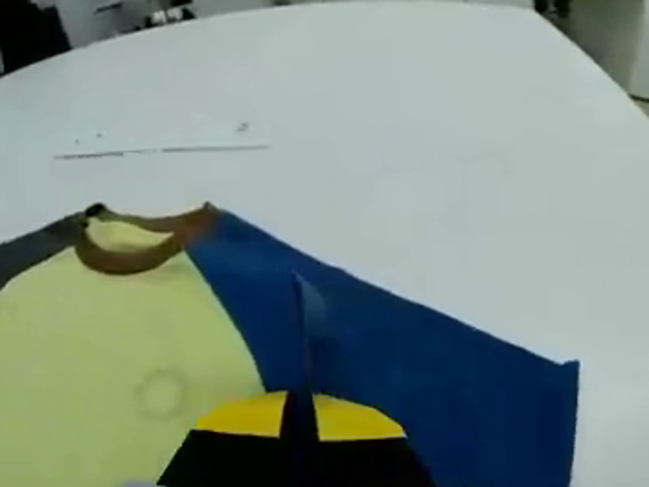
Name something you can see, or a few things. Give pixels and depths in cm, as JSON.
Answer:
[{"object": "blue sleeve", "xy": [418, 375], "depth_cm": 18.6}]

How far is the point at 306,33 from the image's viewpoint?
59.7cm

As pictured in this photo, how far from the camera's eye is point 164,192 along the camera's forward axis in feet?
1.055

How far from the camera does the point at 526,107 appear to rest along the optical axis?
14.52 inches

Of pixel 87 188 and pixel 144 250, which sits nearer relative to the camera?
pixel 144 250

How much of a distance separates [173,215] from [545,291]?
27.1cm

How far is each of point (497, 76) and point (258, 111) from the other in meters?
0.300

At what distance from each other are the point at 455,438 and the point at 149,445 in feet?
0.495

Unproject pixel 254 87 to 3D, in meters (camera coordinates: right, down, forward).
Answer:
(-0.086, -0.195, 0.455)

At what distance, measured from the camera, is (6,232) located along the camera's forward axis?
308mm

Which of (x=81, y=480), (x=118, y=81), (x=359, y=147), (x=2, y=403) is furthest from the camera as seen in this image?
(x=118, y=81)

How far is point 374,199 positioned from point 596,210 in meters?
0.184

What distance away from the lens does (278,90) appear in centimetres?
43.8

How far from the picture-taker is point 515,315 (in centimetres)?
20.8

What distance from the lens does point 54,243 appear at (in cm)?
28.0

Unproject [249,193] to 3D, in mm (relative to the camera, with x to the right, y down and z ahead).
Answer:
(-60, -40, 307)

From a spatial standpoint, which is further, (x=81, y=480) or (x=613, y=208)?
(x=613, y=208)

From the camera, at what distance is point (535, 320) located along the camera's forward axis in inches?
8.01
